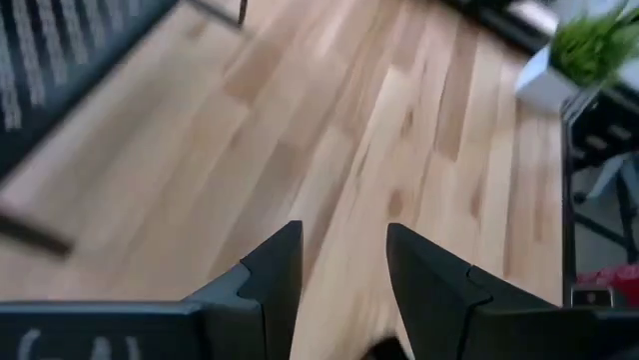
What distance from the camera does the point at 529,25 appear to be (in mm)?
589

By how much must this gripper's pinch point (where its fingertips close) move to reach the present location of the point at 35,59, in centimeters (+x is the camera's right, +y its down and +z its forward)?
(-16.2, -8.4, 6.0)

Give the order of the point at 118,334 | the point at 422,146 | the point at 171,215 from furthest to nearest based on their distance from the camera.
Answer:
the point at 422,146 > the point at 171,215 > the point at 118,334

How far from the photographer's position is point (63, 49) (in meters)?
0.176

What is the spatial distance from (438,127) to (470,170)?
7.3 cm

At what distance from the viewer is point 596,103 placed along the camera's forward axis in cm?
58.8

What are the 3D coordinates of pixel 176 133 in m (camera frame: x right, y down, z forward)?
(-0.145, -0.049, 0.321)

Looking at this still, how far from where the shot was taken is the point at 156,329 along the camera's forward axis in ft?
0.113

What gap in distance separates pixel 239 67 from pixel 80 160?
0.187 meters

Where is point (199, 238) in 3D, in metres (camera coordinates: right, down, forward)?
(-0.111, 0.051, 0.293)

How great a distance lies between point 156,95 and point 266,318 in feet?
1.099

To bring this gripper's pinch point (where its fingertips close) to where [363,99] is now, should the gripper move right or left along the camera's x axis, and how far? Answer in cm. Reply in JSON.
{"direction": "right", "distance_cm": 4.5}

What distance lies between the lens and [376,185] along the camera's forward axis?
0.378 m

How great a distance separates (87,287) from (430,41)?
53.9 centimetres

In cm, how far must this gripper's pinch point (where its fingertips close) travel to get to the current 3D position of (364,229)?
24.7

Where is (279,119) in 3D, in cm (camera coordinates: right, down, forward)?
(-4.8, -7.2, 36.7)

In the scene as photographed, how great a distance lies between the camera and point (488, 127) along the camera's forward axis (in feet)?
1.580

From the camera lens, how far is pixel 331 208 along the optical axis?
348 mm

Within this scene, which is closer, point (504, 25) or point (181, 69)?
point (181, 69)

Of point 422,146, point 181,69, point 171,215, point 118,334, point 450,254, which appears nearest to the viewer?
point 118,334

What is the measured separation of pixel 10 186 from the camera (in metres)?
0.259

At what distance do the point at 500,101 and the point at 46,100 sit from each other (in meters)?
0.561

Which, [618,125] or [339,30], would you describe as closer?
[339,30]

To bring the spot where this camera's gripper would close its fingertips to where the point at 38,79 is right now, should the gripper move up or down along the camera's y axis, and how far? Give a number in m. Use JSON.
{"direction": "up", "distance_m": 0.073}

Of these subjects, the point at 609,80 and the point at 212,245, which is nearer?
the point at 212,245

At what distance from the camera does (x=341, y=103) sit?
1.332 feet

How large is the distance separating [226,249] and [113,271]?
90 millimetres
